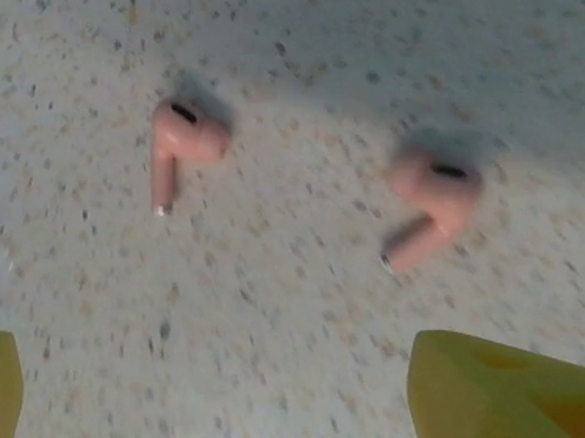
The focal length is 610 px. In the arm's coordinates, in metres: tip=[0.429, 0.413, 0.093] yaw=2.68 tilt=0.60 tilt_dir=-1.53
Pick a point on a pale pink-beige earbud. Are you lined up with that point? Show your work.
Pale pink-beige earbud: pixel (190, 136)
Spot straight below the gripper: (299, 277)
Error right in the image ≈ -0.026 m
Error up in the image ≈ 0.039 m
Image right, in the arm's axes = (cos(yaw), sin(yaw)) = (cos(2.68), sin(2.68)) = (-0.895, 0.445)
Image up, in the arm's axes = (-sin(yaw), cos(yaw)) = (-0.445, -0.895)
Move = error right × image right + error up × image up = -0.026 × (-0.895, 0.445) + 0.039 × (-0.445, -0.895) = (0.006, -0.046) m
Target = tip + move = (0.429, 0.413) + (0.006, -0.046) = (0.435, 0.367) m
Distance to move = √(0.006² + (-0.046)²) = 0.046 m
Lined up (within 0.02 m)? 0.046 ≥ 0.02, so no
